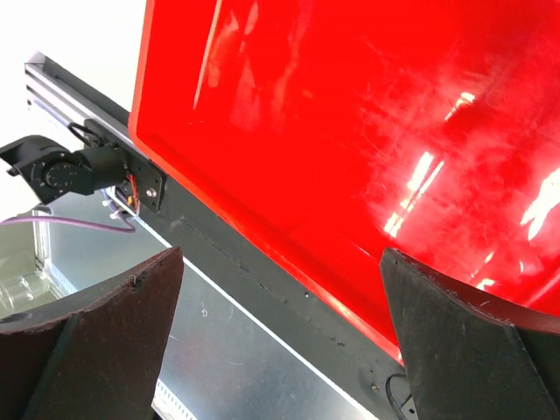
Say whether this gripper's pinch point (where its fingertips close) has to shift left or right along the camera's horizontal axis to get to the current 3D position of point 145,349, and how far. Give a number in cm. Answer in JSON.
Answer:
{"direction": "left", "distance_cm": 4.3}

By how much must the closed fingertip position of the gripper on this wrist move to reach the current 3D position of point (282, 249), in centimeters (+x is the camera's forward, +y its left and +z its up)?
(17.0, 0.0, -1.8)

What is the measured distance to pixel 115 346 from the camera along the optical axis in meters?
0.090

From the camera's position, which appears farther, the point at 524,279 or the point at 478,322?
the point at 524,279

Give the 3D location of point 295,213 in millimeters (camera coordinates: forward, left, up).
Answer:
(363, -12, -1)

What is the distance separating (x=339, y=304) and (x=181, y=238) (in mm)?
298

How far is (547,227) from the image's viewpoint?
25.3 cm

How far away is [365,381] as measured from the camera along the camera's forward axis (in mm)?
395

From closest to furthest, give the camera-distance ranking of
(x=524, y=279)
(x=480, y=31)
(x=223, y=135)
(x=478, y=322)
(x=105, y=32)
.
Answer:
(x=478, y=322) → (x=480, y=31) → (x=524, y=279) → (x=223, y=135) → (x=105, y=32)

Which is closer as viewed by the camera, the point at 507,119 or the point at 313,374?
the point at 507,119

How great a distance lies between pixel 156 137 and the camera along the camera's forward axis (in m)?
0.387

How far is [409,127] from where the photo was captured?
0.287 metres

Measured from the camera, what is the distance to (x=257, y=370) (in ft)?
1.654

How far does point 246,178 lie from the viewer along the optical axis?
0.382m

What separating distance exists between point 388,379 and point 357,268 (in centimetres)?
14.3

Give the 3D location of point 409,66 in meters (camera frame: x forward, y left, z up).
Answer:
(0.274, -0.102, 0.118)

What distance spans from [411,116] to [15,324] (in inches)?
11.35

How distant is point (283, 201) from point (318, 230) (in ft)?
0.164

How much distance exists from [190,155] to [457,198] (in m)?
0.274

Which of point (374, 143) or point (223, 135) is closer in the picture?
point (374, 143)

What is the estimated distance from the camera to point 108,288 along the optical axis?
0.096m

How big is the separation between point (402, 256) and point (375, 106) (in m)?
0.207

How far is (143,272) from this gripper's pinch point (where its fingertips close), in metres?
0.060

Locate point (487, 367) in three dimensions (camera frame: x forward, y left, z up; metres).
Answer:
(0.071, -0.043, -0.033)

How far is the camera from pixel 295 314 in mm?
426

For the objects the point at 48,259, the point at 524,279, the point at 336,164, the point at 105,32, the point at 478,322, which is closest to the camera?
the point at 478,322

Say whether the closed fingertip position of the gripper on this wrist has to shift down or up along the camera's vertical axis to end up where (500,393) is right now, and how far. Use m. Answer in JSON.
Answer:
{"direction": "down", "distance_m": 0.020}
